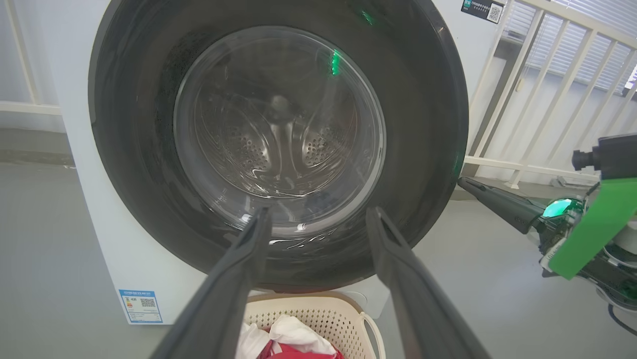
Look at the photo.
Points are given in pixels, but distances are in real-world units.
Prompt: How much is the distance from the spot at [372, 95] to the spot at [527, 277]?
Response: 43 inches

Prompt: Which sits further from the lens, the spot at [145, 266] or the spot at [536, 186]?
Response: the spot at [536, 186]

Prompt: the depth at the spot at [527, 277]?
Response: 38 inches

Prompt: Does the spot at [477, 164] lie beyond 40 inches of the camera?
Response: yep

Prompt: Compute the depth of the spot at [390, 140] in camera coordinates.
Response: 15 inches

Prompt: So is the spot at [372, 95] further from the camera than 26 inches, would you say?
Response: nope

Prompt: What's the distance to the spot at [227, 98] from the camera position?
Response: 15 inches

